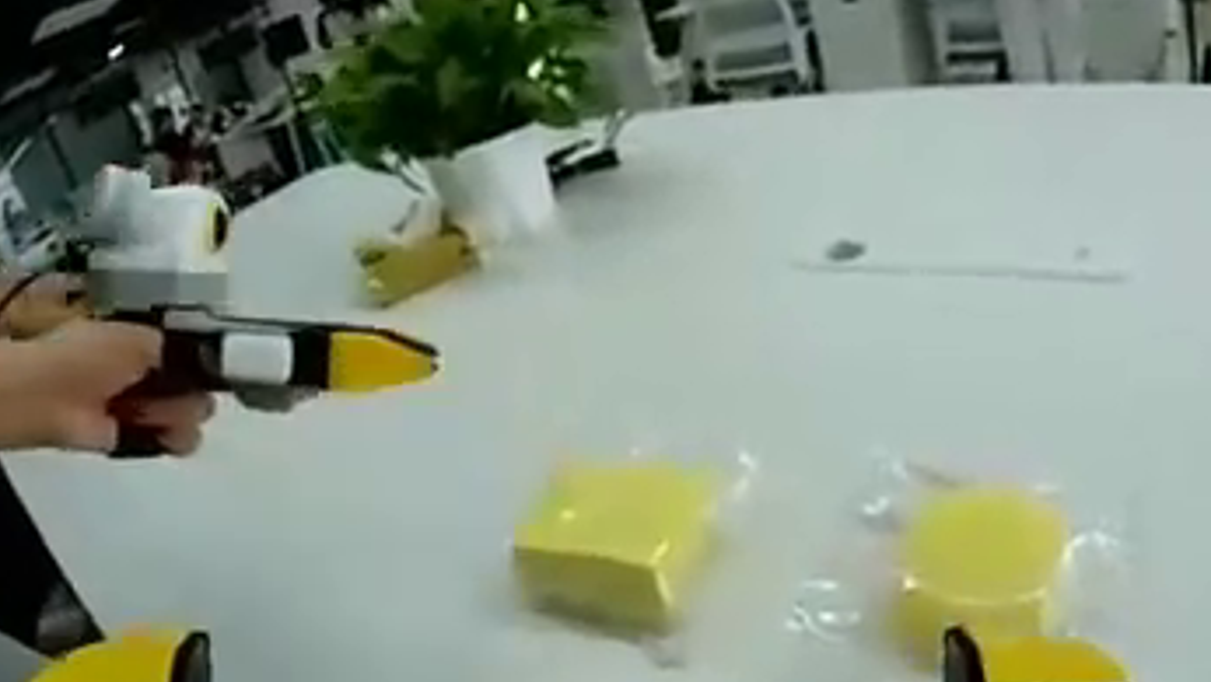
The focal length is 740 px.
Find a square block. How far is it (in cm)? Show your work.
Position in the image: (617, 536)
Edges: (526, 516), (699, 560)
Apparent span = √((699 − 526)² + (560 − 516)²) = 179 px
Real span ≈ 9.1 cm
Depth = focal length × real span ÷ apparent span = 740 × 9.1 ÷ 179 = 37.6 cm
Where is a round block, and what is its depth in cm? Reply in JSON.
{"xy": [985, 550], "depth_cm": 26.3}
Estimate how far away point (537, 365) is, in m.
0.607
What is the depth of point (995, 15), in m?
2.542
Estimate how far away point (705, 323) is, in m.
0.588
